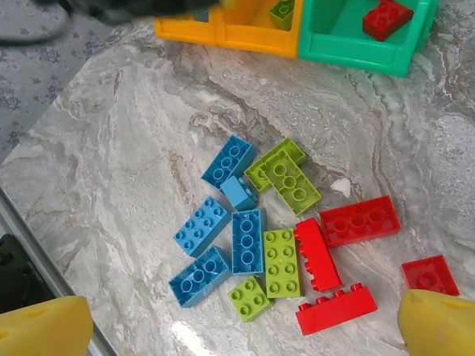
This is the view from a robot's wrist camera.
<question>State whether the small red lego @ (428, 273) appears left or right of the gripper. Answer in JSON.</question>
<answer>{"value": "right"}</answer>
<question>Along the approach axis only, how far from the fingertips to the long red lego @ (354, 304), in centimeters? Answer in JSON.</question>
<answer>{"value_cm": 11.8}</answer>
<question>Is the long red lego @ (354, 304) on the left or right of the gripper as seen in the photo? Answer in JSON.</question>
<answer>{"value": "right"}</answer>
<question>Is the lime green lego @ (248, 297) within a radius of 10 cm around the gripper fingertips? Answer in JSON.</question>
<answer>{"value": false}</answer>
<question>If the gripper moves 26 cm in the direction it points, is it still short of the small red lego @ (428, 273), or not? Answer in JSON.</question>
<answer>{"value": false}</answer>
